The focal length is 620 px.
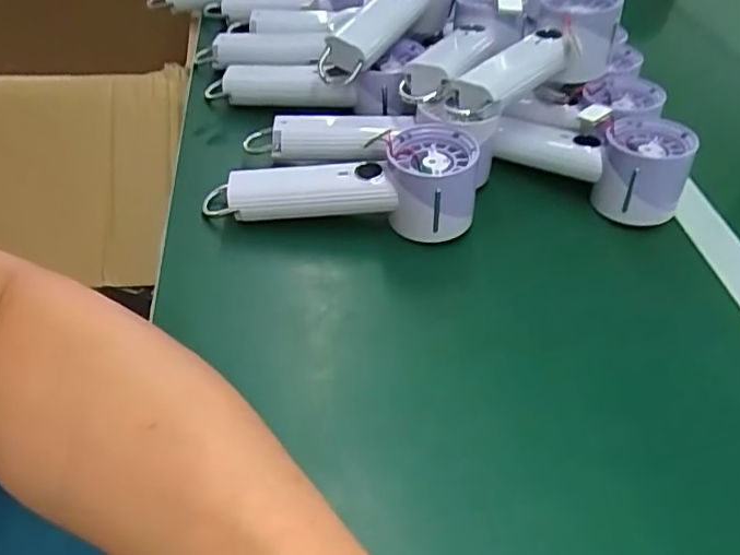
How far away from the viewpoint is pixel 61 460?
0.245 meters

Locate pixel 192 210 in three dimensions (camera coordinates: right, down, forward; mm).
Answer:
(-132, -50, 456)

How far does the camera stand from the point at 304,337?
374mm

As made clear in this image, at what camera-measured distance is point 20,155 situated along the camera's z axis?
584 millimetres

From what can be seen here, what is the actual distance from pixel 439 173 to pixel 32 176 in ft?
1.381

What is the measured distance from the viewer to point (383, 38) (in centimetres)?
59.4

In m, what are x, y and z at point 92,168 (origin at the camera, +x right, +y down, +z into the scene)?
(-0.261, -0.102, 0.571)

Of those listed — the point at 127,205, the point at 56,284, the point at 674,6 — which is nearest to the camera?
the point at 56,284

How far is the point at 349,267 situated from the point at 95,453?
0.225 meters

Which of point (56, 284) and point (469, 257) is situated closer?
point (56, 284)

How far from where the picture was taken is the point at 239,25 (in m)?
0.587

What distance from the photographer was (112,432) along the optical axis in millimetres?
242

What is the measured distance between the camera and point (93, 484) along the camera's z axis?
24.2 centimetres

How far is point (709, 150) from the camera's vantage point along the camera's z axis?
3.722 ft

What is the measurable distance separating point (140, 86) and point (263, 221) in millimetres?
241

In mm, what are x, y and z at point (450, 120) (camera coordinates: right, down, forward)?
(58, -112, 444)

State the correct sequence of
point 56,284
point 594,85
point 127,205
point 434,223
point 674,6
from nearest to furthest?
point 56,284 → point 434,223 → point 594,85 → point 127,205 → point 674,6

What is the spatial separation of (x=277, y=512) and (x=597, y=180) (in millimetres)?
367

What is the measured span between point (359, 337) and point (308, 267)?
0.078 metres

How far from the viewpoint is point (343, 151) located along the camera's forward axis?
46.1 centimetres

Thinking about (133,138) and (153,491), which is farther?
(133,138)

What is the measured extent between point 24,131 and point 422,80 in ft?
1.263

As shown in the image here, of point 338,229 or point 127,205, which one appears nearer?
point 338,229
